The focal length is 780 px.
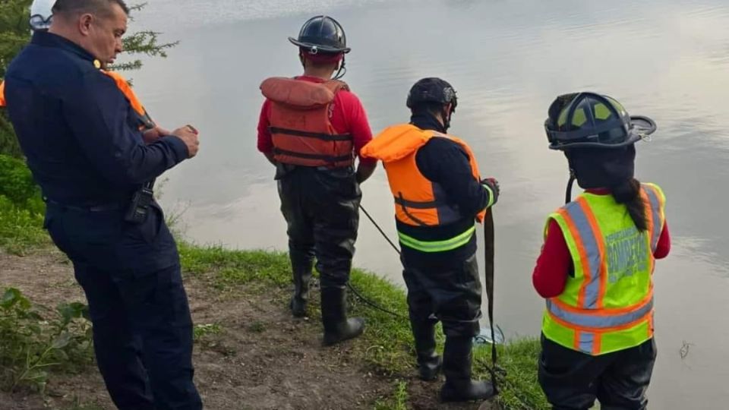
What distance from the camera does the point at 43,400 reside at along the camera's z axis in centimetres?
390

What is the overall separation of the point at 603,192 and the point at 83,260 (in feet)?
7.03

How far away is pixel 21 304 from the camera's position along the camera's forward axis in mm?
3926

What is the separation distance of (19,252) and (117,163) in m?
4.20

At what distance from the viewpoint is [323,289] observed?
488cm

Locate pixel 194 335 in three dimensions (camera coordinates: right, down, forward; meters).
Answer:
(-1.10, 0.84, 5.02)

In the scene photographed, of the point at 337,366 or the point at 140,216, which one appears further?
the point at 337,366

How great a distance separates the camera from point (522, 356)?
5285mm

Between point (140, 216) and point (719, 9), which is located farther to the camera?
point (719, 9)

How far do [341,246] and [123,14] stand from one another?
211 cm

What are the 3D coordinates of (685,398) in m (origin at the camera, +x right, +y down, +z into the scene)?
(2.28, 1.37, 5.50)

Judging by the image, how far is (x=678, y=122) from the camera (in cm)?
1027

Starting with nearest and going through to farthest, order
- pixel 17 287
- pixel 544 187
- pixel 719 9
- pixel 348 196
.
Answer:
pixel 348 196
pixel 17 287
pixel 544 187
pixel 719 9

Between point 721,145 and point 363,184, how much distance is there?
434cm

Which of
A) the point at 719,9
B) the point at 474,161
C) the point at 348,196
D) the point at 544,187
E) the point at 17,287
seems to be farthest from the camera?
the point at 719,9

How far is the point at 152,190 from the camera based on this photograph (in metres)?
3.22

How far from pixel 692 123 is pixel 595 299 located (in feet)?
25.9

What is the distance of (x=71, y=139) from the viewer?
2.96m

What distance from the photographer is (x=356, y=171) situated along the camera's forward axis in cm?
466

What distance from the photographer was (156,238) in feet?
10.6

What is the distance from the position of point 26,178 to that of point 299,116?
5028 mm

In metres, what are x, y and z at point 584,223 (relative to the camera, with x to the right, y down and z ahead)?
(0.87, 0.07, 3.09)

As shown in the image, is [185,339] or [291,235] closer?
[185,339]
